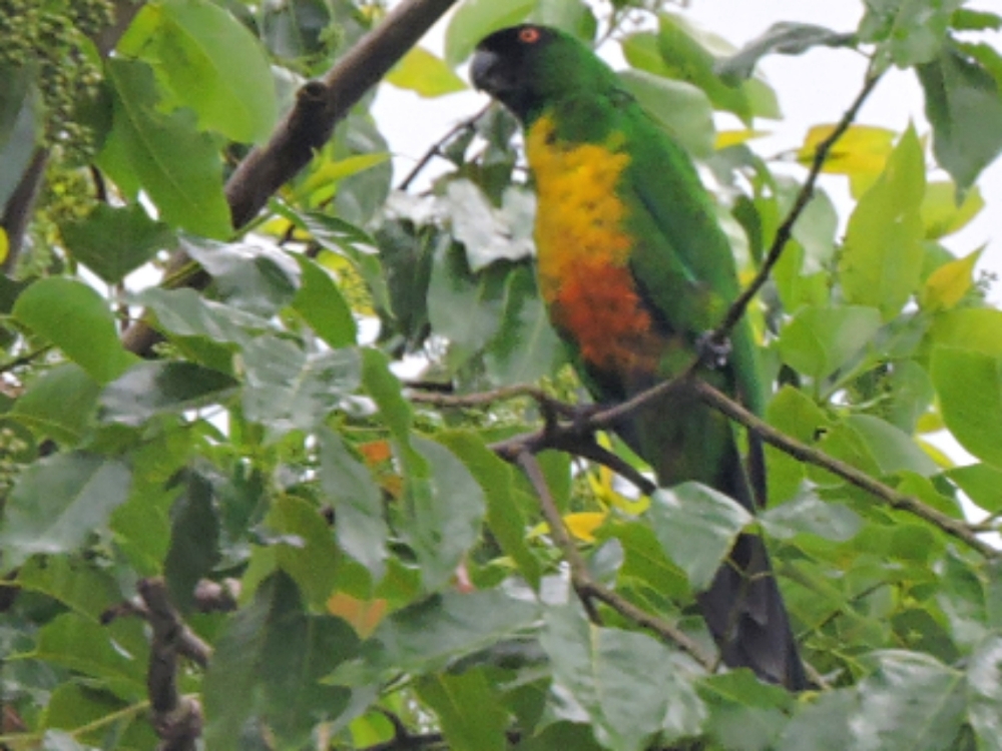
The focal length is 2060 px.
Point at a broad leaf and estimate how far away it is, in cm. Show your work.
Location: (887, 234)
Edges: (871, 306), (911, 128)
Size in pixels = sqrt((911 - 871)^2 + (306 - 128)^2) = 182 px
Physical size ≈ 11.9 cm
Depth = focal length * physical size / size in pixels = 2060 * 11.9 / 182 = 134.7 cm
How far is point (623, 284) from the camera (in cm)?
156.4
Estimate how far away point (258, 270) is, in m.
0.990
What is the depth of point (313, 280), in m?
1.048
